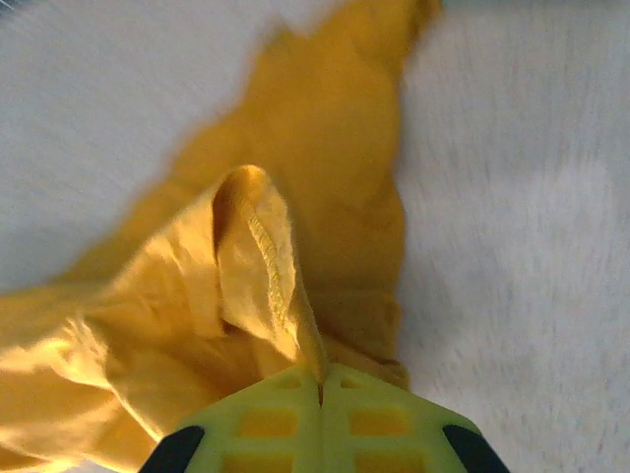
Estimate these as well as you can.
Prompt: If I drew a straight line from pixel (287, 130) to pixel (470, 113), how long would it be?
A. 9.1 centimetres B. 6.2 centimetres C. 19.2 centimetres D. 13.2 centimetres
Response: D

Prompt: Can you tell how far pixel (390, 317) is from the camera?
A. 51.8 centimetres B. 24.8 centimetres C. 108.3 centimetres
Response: B

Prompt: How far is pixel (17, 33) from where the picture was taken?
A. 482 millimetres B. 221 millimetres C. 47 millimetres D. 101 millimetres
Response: A

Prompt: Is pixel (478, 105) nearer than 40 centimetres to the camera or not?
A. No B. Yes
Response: B

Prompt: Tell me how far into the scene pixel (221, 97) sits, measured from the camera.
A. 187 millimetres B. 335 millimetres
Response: B

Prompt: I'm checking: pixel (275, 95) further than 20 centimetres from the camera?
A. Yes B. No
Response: A

